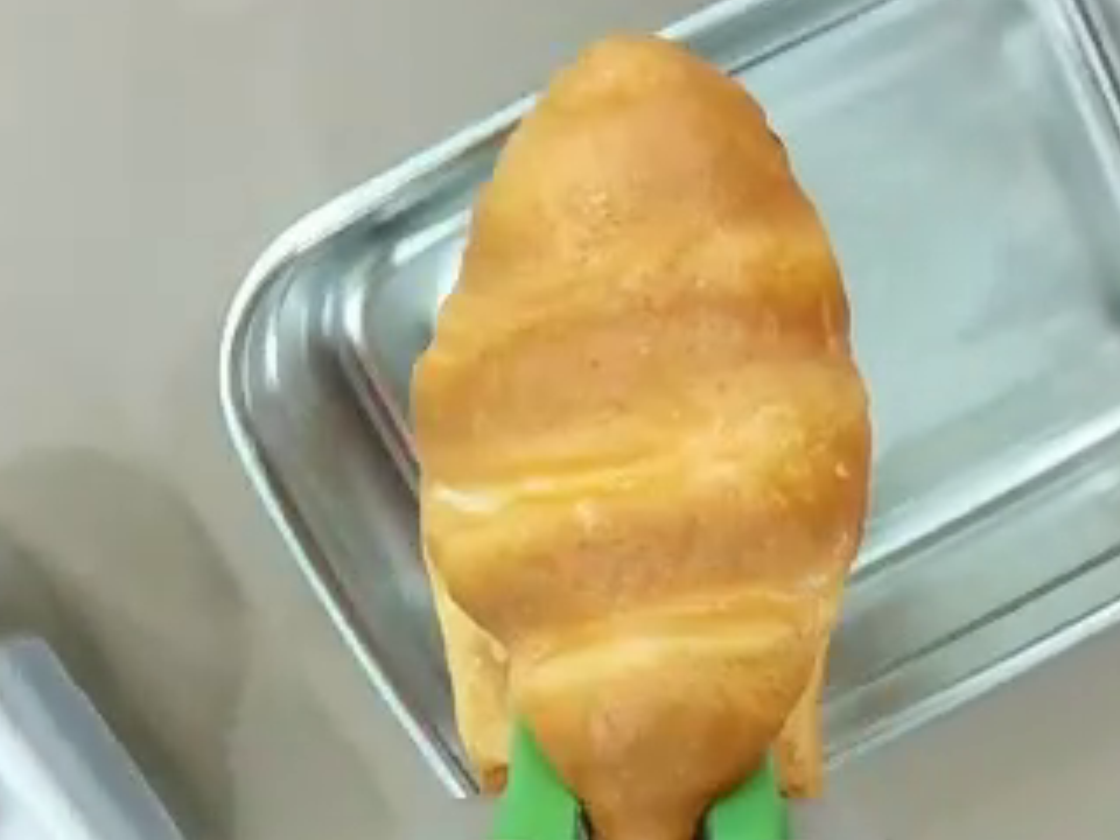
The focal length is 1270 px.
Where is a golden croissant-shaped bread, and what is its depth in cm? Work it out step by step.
Position in the image: (642, 439)
Edge pixels: (428, 570), (848, 570)
Size in the image = 848 - 428 = 420 px
True size ≈ 4.1 cm
Distance from the camera = focal length · true size / size in the image = 1270 · 4.1 / 420 = 12.4 cm
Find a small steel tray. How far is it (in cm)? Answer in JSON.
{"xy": [1093, 211], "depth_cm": 24.7}
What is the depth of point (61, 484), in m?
0.260
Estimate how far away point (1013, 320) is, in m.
0.255
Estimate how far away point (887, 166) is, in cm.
24.6
